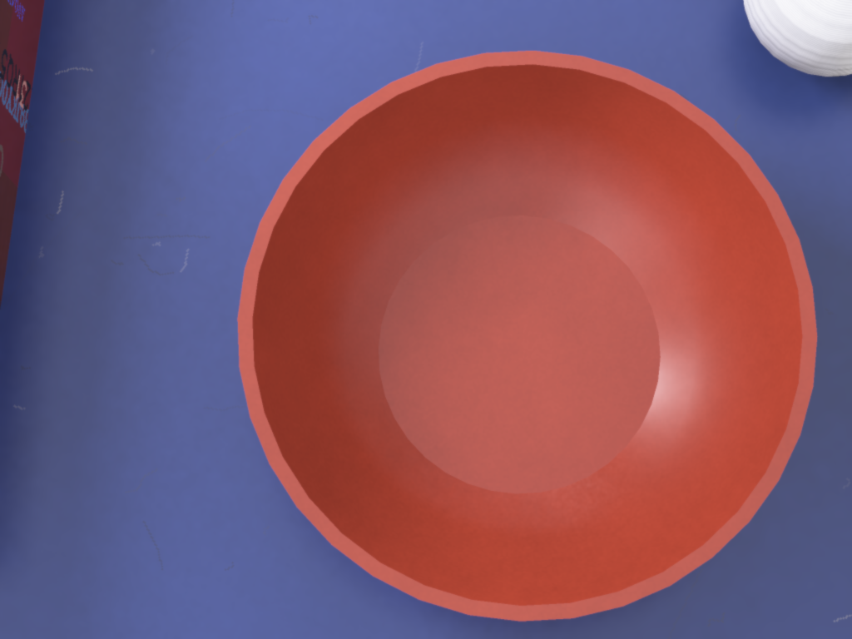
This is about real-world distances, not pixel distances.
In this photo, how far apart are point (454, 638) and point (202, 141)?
12.5 centimetres

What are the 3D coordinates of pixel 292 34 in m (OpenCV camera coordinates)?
(-0.031, -0.066, 0.412)

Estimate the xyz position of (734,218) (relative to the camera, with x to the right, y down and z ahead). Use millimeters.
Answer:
(65, -21, 379)

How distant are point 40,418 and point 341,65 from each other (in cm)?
10.5

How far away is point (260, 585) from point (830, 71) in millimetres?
167

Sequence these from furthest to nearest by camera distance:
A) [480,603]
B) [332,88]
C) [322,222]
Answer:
1. [332,88]
2. [322,222]
3. [480,603]

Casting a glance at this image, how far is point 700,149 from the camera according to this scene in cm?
37.6

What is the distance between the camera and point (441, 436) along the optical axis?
0.39 m

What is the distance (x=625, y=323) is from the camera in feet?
1.30

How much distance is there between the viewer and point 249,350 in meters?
0.36

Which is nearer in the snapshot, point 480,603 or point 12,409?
point 480,603

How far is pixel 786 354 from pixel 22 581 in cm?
17.1

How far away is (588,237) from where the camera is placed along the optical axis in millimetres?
399

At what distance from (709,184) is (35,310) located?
0.15 m

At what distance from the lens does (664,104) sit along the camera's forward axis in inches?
14.70

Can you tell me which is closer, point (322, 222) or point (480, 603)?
point (480, 603)

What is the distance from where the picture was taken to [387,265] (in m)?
0.40

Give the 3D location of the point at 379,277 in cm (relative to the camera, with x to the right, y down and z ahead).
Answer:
(-1.0, -0.9, 39.5)

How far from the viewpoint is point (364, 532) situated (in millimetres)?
364

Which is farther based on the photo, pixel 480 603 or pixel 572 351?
pixel 572 351

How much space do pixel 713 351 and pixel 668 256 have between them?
2.3 cm

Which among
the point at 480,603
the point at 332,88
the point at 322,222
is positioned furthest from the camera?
the point at 332,88

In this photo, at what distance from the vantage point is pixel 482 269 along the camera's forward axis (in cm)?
39.8
